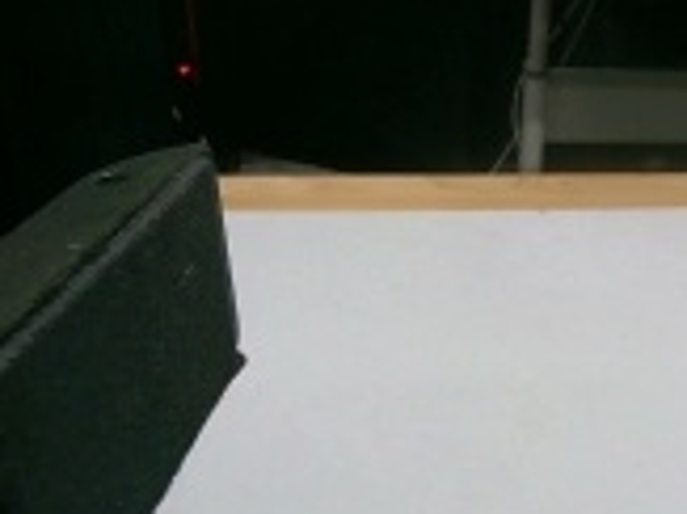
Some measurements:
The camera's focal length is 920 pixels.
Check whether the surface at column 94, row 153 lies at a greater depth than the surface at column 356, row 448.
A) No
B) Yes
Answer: B
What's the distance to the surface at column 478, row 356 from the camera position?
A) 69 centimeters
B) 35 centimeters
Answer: B
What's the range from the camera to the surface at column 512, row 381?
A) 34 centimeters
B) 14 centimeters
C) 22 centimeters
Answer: A
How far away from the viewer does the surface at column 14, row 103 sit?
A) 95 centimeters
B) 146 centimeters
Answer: B
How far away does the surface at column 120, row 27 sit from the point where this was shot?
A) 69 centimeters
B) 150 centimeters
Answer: B
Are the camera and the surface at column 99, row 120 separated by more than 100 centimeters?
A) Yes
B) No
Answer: A
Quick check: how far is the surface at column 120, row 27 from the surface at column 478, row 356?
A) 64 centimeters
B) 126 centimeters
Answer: B
